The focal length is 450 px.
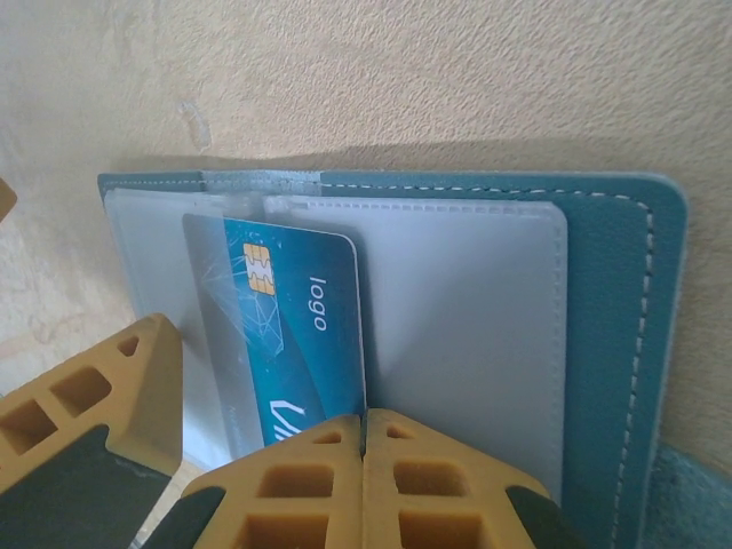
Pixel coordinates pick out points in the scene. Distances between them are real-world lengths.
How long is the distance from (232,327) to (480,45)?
0.087m

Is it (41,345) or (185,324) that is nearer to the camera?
(185,324)

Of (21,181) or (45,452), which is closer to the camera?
(45,452)

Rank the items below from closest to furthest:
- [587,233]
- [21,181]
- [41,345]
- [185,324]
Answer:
[587,233], [185,324], [21,181], [41,345]

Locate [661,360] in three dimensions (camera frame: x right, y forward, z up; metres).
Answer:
(0.041, 0.062, -0.012)

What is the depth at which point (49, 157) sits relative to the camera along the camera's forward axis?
0.183 meters

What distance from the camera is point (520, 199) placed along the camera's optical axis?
67mm

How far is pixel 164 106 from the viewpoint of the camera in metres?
0.122

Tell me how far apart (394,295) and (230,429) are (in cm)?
8.3

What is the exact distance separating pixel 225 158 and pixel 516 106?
73 mm

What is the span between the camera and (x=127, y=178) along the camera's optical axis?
14.1 centimetres

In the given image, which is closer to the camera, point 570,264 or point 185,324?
point 570,264

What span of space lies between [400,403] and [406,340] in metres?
0.016

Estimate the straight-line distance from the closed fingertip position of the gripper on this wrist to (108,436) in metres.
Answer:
0.055

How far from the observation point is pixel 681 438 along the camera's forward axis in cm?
6.6

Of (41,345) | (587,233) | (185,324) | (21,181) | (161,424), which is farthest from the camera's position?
(41,345)

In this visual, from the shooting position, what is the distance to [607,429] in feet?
0.226

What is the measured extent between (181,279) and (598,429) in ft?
0.357

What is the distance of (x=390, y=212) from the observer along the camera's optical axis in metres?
0.080

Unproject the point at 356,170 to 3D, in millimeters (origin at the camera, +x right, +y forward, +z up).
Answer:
(-1, 85, 19)

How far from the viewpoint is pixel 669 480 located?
2.69 inches

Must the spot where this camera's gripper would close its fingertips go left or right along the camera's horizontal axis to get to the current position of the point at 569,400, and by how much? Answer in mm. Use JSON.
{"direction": "right", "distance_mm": 32}

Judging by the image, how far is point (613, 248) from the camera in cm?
6.1

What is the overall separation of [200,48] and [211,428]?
4.45 inches

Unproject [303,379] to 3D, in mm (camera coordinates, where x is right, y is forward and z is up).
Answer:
(-14, 104, -25)

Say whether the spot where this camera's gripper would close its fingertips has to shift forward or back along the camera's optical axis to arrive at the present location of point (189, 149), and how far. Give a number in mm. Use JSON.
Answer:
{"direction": "forward", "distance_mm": 27}

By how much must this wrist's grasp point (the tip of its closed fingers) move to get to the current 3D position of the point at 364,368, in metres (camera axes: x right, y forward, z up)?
(0.000, 0.000, 0.014)
